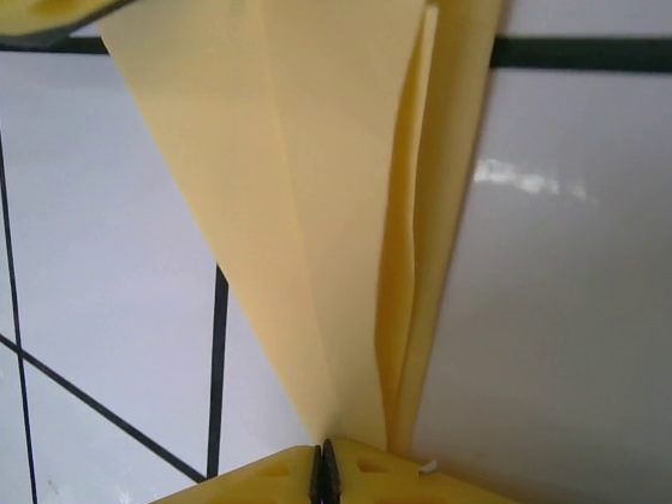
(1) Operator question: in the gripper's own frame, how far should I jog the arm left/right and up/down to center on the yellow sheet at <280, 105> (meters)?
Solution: Shift 0.01 m left and 0.06 m up.
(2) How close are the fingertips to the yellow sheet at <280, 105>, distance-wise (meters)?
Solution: About 0.07 m straight-line.
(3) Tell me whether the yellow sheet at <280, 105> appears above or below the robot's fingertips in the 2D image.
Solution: The yellow sheet at <280, 105> appears above the robot's fingertips in the 2D image.
